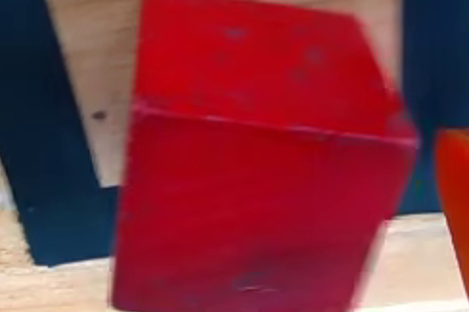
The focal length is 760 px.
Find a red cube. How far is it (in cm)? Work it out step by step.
Position in the image: (257, 161)
Endpoints: (126, 148), (406, 179)
Span in pixels = √((406 − 126)² + (179 − 148)²) = 282 px
Actual span ≈ 4.0 cm
Depth = focal length × actual span ÷ span in pixels = 760 × 4.0 ÷ 282 = 10.8 cm
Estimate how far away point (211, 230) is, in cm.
11.3
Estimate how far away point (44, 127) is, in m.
0.152
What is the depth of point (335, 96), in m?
0.111
